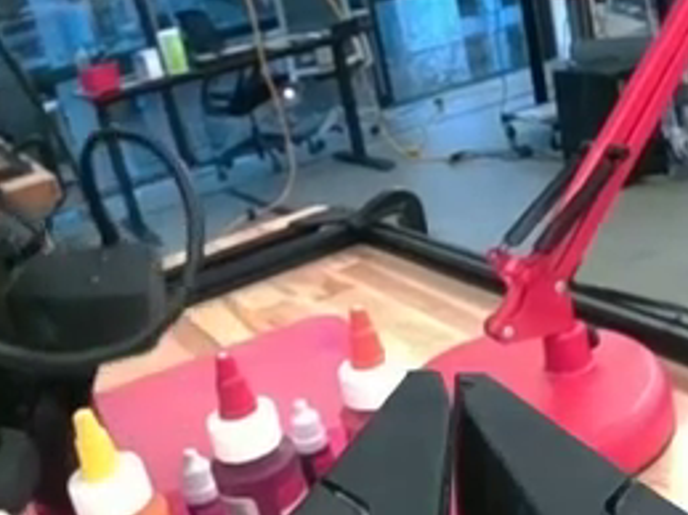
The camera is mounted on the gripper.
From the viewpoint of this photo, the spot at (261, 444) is 0.391 m away.
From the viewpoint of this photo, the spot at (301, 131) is 4.383 m away.
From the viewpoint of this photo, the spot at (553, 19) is 4.261 m away.
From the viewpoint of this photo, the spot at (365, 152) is 4.464 m away.
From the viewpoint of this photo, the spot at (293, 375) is 0.551 m away.
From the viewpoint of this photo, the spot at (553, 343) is 0.450 m away.
